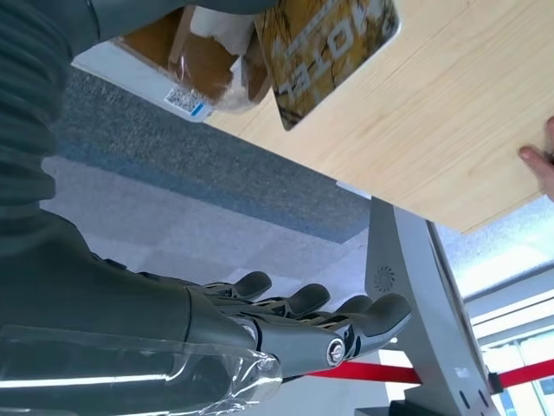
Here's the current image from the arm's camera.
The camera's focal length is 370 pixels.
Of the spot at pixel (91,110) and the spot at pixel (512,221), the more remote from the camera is the spot at pixel (512,221).
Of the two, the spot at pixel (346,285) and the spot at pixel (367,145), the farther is the spot at pixel (346,285).
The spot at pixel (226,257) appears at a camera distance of 2.1 metres.
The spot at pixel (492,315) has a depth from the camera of 3.2 metres.
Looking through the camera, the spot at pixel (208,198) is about 1.6 metres away.
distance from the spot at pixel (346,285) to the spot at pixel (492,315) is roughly 1.6 metres
